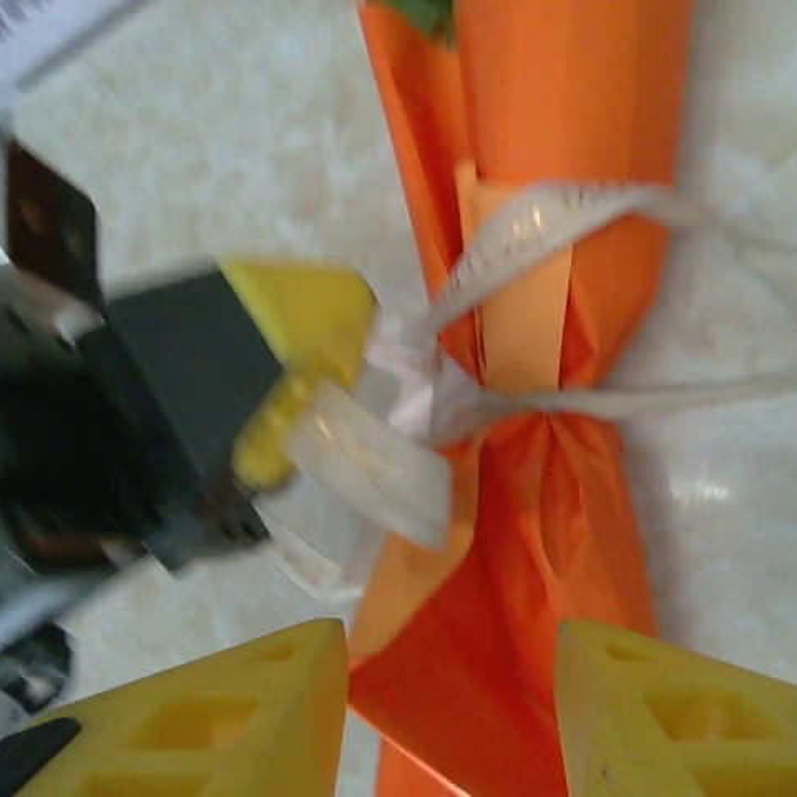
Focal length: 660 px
(1) Sideways and up-down adjustment to point the claw at the orange paper at 558,90?
Solution: right: 0.041 m / up: 0.073 m
(2) How far away from the viewer does the orange paper at 558,90 sit?
Solution: 0.237 m
